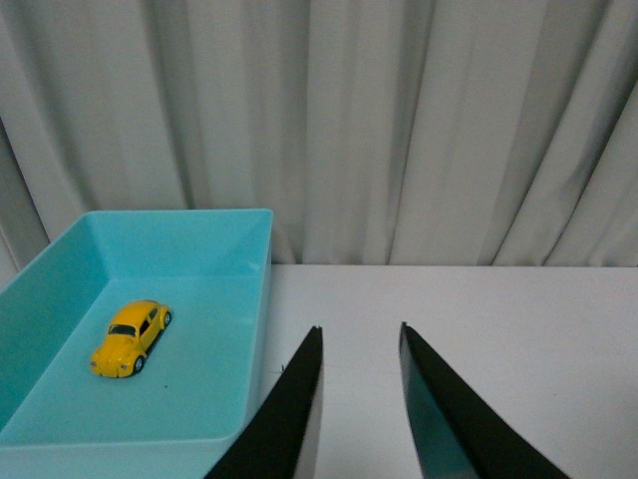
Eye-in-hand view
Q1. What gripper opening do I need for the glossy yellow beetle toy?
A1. Roughly 0.046 m.

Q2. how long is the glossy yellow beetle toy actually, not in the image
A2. Roughly 0.090 m.

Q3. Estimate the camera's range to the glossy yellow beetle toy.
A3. Roughly 0.406 m.

